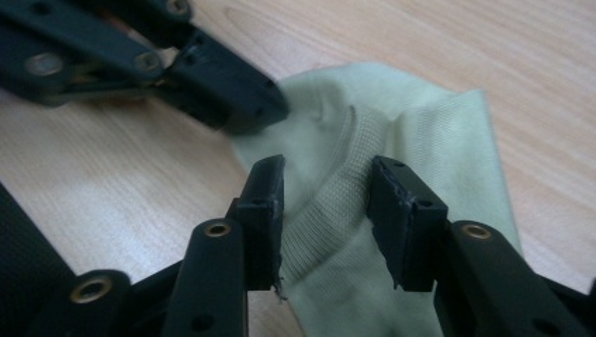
quick q: the surface at x=198, y=162 under 300 mm from the cam? Return a boolean.
True
Estimate depth: the surface at x=481, y=47. Reply in plain English.
I'd estimate 143 mm.
In the actual world, the surface at x=198, y=162 is how far from the surface at x=328, y=278? Reply in plain English.
Around 70 mm, point to point.
I need to know which is nearer the camera, the surface at x=512, y=37 or the surface at x=48, y=211. Reply in plain English.
The surface at x=48, y=211.
Say the depth of the surface at x=279, y=37. Reply in plain English.
Its depth is about 149 mm.
how far away is the surface at x=460, y=122 from the surface at x=48, y=211
Reply in plain English.
156 mm or so.
